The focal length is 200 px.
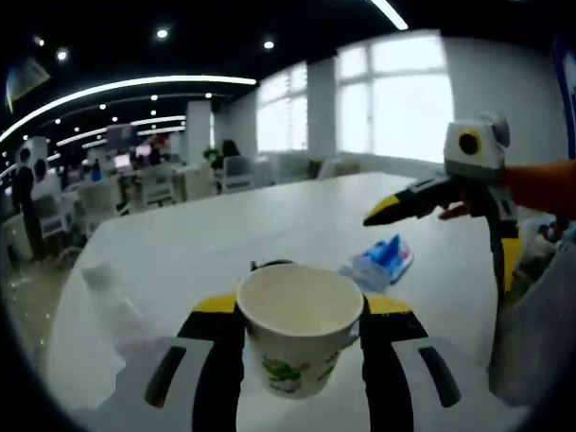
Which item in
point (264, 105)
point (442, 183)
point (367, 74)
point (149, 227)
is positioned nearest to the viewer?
point (442, 183)

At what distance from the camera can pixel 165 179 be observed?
2525mm

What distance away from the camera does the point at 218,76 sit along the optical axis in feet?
10.67

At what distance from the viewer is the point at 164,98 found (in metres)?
3.98

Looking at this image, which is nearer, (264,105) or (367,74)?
(367,74)

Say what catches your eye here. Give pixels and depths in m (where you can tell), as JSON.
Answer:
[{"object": "clear plastic bottle", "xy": [113, 310]}, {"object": "white paper cup", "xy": [299, 334], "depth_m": 0.071}, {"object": "pack", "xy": [380, 263], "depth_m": 0.365}]

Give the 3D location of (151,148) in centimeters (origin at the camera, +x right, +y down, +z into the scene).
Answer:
(-383.7, -181.9, 443.9)

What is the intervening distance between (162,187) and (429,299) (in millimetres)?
3138

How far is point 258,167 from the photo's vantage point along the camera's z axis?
116.61 inches

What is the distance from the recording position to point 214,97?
5063 millimetres

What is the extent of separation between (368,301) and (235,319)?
68 mm

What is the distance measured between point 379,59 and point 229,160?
2.54 meters

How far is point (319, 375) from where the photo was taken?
0.292 feet

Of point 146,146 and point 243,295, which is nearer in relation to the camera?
point 243,295

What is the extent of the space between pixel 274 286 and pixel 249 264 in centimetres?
33.7

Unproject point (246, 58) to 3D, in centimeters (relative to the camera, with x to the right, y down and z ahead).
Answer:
(-91.8, -321.6, 312.2)

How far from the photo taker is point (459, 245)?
42.5 cm

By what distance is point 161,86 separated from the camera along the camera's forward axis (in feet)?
11.21
